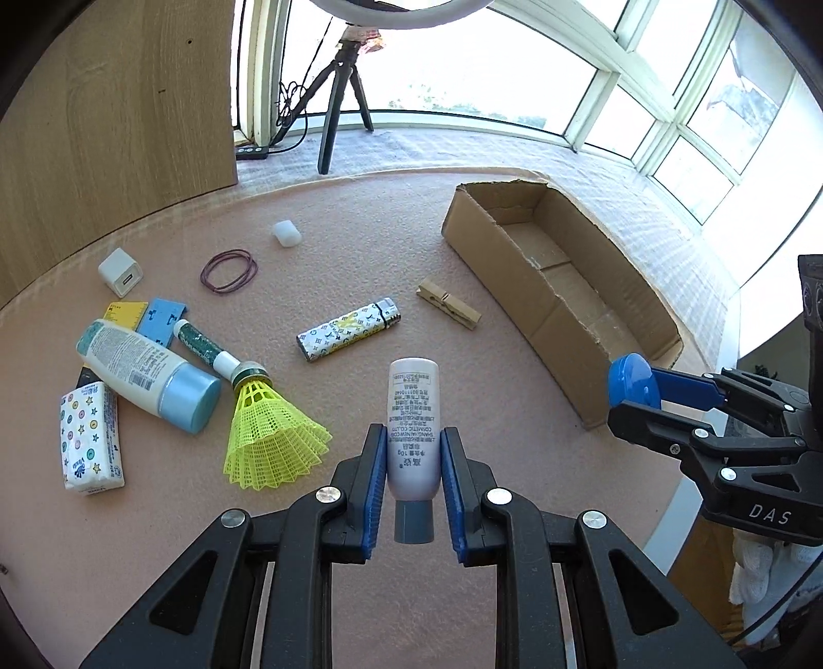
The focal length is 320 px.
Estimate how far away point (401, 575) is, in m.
0.161
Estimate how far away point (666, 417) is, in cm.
10.3
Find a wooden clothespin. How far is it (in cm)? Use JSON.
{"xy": [449, 310], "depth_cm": 26.8}
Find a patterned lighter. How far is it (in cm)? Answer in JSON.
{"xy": [349, 330], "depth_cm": 23.1}
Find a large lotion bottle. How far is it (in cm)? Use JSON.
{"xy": [149, 373], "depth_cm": 15.3}
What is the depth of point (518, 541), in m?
0.061
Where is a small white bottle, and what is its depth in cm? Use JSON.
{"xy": [413, 407], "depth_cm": 11.6}
